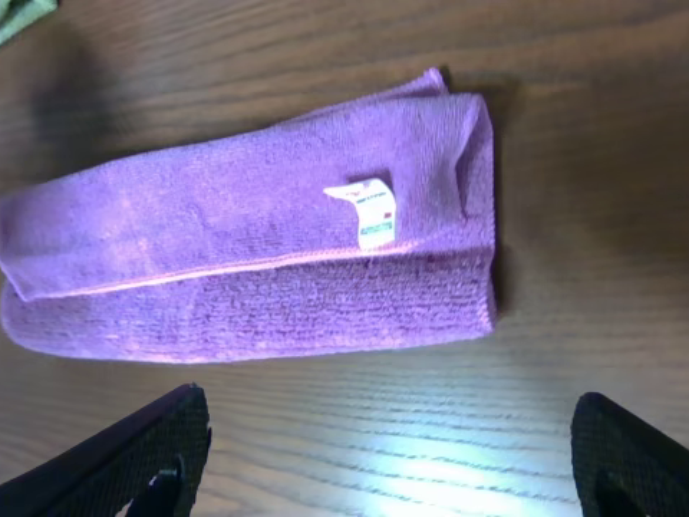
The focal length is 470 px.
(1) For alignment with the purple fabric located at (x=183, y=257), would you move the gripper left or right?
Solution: Left
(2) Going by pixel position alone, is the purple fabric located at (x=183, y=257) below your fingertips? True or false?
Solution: False
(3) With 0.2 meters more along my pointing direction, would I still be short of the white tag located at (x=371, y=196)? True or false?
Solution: False
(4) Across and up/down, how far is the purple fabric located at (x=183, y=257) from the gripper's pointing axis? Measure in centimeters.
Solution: 10.3 centimeters left, then 2.6 centimeters down
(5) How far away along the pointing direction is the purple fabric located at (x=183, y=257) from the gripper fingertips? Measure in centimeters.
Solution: 13.9 centimeters
